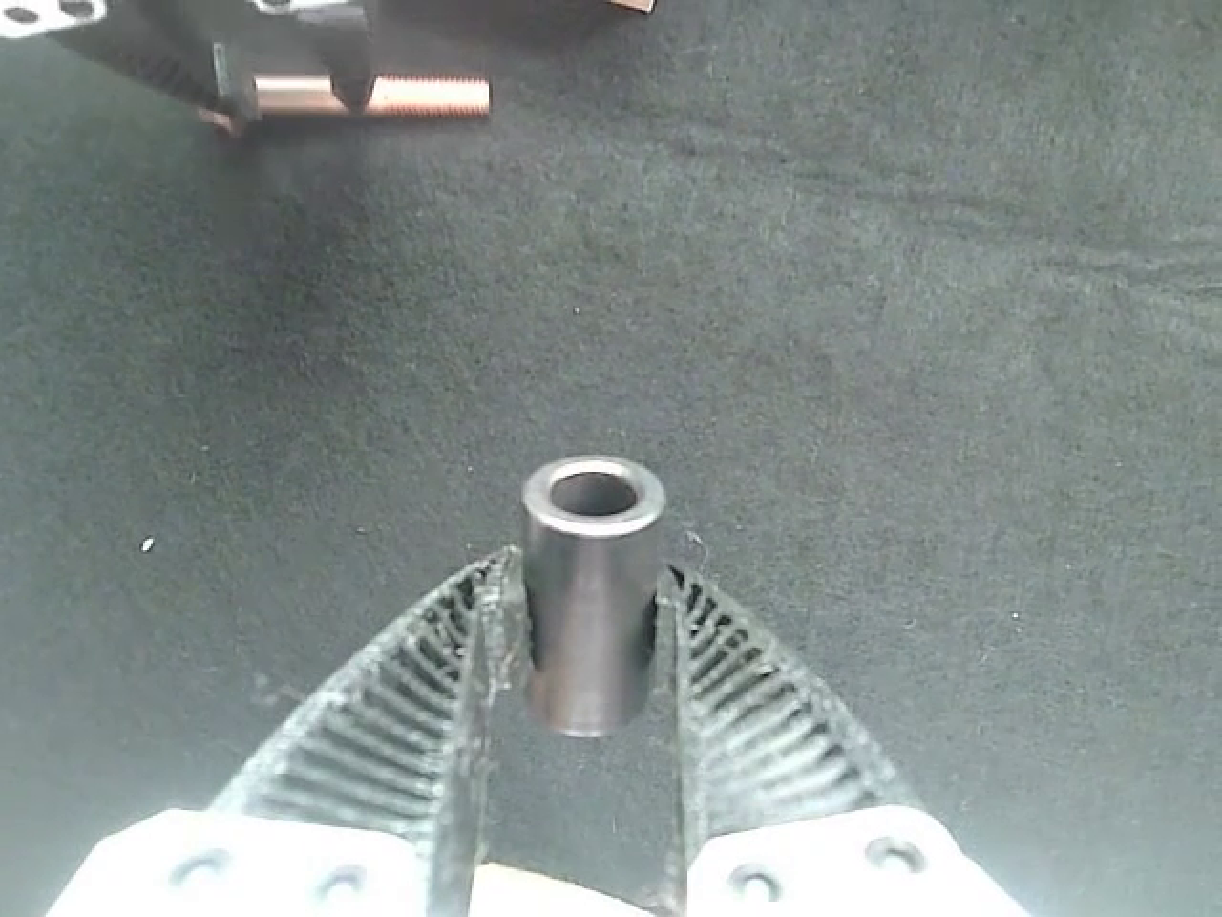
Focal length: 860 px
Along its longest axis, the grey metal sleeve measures 4.2 centimetres.
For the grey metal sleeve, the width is 1.8 centimetres.
